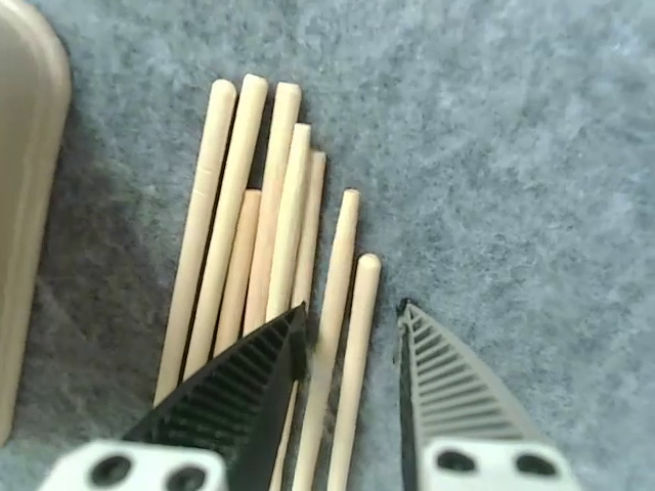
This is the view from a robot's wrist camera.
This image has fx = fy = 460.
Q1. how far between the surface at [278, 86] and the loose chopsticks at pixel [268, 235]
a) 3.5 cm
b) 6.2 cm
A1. a

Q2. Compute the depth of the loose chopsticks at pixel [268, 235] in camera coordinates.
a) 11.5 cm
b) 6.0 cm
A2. a

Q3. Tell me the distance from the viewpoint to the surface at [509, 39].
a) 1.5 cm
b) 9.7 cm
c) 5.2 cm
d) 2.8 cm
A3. b

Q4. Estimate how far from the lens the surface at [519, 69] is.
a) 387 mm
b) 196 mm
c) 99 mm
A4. c

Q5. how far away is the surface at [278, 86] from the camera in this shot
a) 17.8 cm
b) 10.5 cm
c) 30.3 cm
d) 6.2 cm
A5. b

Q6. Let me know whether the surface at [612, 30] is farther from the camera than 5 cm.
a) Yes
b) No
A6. a

